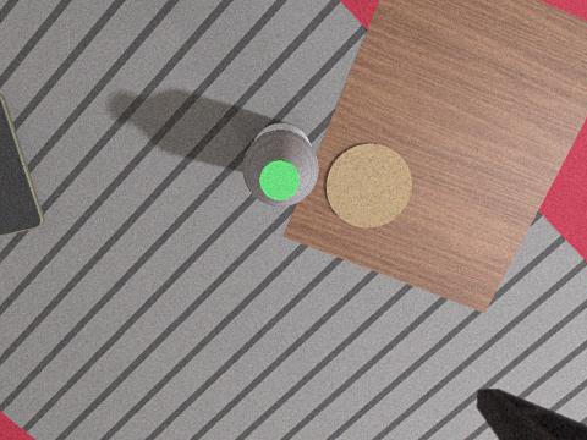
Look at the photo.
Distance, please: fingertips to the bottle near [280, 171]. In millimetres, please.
291
